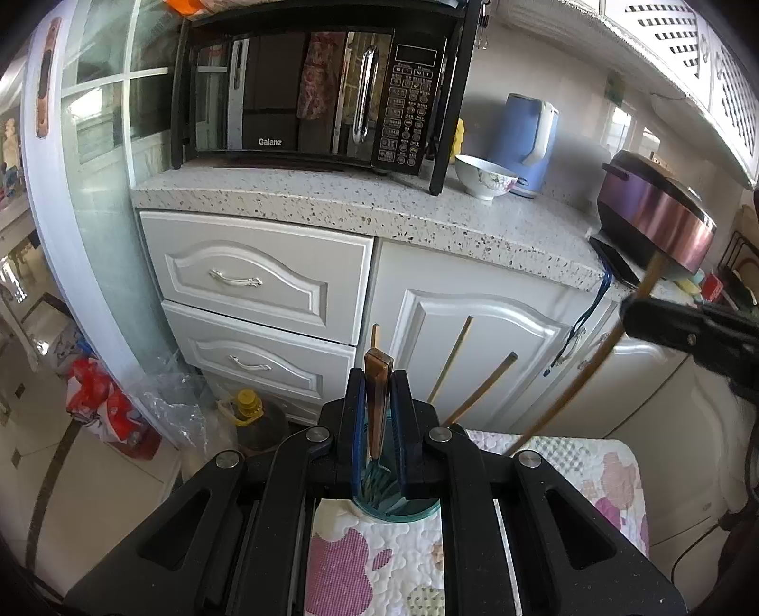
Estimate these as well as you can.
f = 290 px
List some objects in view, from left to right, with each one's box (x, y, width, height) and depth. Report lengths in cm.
clear plastic bag: [130, 354, 107, 124]; 46.4 cm
plastic oil bottle: [218, 389, 71, 67]; 61.4 cm
teal container: [353, 413, 87, 110]; 23.8 cm
white floral bowl: [455, 154, 66, 47]; 43.7 cm
blue electric kettle: [488, 93, 71, 105]; 50.7 cm
black smartphone: [589, 236, 51, 53]; 36.2 cm

